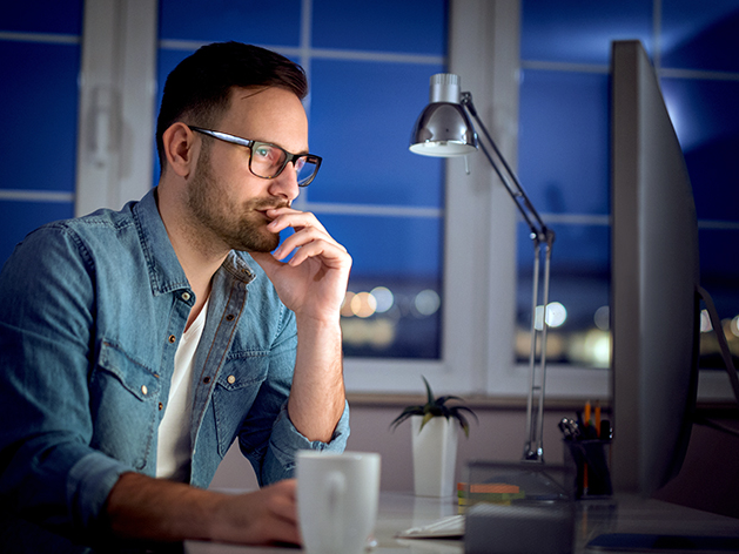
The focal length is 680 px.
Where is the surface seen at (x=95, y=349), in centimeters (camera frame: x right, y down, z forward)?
(-41, 11, 102)

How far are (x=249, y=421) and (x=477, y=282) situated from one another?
108 cm

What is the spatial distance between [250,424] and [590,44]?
179 cm

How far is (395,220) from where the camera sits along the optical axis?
89.9 inches

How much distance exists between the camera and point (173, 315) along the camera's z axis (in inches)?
46.4

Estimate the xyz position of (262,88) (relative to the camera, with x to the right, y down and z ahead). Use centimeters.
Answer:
(-20, -36, 130)

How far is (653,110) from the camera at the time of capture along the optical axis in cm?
76

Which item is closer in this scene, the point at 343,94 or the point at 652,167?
the point at 652,167

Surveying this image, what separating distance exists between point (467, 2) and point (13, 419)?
77.3 inches

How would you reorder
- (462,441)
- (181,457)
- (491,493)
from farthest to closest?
(462,441) > (181,457) > (491,493)

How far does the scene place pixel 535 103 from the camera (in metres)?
2.33

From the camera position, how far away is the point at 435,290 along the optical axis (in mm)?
2267

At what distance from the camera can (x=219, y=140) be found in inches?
49.8

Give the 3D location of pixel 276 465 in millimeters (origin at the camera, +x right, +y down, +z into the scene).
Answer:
(-169, 344, 1239)

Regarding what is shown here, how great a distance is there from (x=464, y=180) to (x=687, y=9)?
102 centimetres

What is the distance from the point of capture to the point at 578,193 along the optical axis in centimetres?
232

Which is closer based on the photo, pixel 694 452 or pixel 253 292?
pixel 253 292

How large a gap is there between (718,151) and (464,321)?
1.08 meters

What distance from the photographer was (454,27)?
2276 mm

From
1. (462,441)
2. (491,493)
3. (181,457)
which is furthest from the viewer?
(462,441)

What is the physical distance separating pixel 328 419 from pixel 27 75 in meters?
1.68

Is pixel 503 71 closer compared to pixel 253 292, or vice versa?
pixel 253 292

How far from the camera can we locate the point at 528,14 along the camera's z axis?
2334mm
